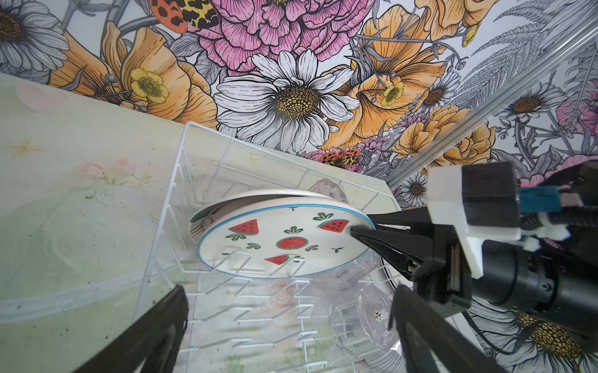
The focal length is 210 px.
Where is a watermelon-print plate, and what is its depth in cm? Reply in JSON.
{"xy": [291, 232], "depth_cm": 22.5}
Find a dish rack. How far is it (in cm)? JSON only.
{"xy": [258, 321], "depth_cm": 29.1}
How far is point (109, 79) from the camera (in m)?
0.358
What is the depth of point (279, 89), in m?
0.448
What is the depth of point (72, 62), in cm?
32.8
